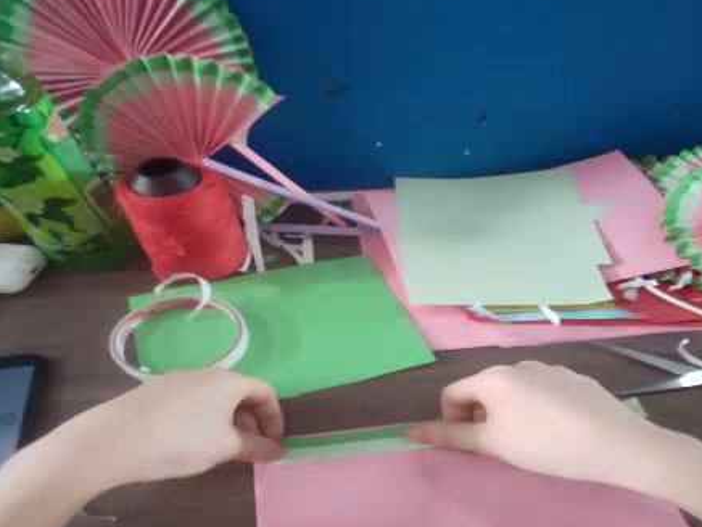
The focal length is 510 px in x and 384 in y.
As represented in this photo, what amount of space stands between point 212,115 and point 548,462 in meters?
0.323

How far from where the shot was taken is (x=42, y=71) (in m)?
0.350

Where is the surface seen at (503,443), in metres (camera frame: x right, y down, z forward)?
(0.071, 0.109, 0.216)

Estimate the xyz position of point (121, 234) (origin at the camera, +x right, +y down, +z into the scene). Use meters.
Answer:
(-0.161, -0.023, 0.384)

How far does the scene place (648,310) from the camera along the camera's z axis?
1.094 ft

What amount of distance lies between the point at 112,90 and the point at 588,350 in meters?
0.353

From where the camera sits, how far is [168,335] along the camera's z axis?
0.333m

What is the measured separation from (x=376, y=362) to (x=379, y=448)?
2.84 inches

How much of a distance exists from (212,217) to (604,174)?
303mm

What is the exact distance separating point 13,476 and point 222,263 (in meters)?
0.224

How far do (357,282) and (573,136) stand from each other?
24.3 centimetres

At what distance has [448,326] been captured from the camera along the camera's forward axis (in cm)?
32.9

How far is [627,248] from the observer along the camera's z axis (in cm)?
37.0

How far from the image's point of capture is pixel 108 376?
1.030 feet

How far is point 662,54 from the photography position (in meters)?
0.455

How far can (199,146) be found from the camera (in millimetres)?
368

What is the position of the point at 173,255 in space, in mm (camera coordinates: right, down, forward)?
(-113, -3, 344)

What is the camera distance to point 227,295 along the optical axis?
0.366m
